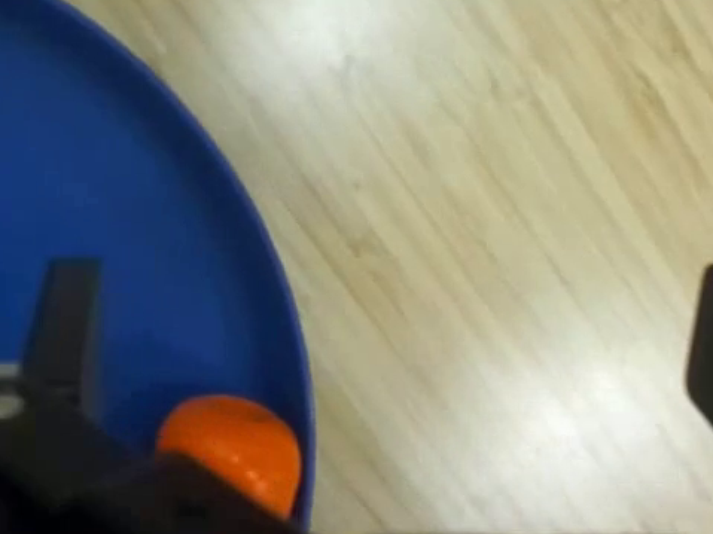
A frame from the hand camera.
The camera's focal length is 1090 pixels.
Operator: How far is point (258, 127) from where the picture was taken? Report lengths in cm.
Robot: 25 cm
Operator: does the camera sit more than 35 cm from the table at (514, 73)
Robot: No
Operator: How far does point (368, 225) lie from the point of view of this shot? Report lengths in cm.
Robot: 27 cm
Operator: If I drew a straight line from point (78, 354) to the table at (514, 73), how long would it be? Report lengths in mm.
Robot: 170 mm
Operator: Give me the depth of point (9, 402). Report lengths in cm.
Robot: 11 cm
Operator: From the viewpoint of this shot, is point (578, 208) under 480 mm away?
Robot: Yes
